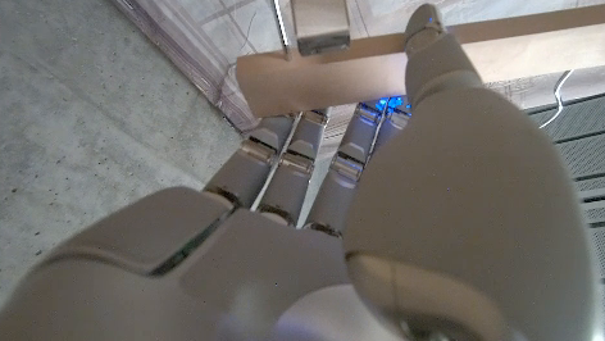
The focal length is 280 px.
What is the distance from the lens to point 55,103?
0.571 meters

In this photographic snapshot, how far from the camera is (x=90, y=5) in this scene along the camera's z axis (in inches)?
25.53

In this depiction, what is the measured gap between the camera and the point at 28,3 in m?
0.561

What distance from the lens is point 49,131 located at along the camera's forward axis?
0.557m

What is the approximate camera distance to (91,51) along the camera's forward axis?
2.088ft

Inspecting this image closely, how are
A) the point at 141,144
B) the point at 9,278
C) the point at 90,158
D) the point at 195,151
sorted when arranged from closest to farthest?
the point at 9,278 → the point at 90,158 → the point at 141,144 → the point at 195,151

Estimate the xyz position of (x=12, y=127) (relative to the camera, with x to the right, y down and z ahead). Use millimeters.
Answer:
(-444, -64, 518)

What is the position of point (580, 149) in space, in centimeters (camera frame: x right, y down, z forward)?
(122.7, -8.5, 108.5)

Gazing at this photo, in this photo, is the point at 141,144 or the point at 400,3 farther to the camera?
the point at 141,144

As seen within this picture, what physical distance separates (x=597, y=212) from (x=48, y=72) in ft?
5.589

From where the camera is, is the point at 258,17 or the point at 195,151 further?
the point at 195,151

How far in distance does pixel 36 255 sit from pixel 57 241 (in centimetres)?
3.0

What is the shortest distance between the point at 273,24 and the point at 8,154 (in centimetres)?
47.8

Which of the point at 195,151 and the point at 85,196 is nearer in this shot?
the point at 85,196

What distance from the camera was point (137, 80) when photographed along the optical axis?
71.1 cm

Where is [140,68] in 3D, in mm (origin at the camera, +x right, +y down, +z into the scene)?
(-367, -221, 721)

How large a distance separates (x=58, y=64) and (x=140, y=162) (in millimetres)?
208

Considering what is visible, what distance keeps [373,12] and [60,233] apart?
2.195 feet

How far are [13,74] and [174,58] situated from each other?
280 millimetres

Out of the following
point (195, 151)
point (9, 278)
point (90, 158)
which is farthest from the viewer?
point (195, 151)

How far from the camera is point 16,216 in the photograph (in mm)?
506

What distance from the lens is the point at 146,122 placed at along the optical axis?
71.2 centimetres

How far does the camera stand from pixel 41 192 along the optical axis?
1.756 ft
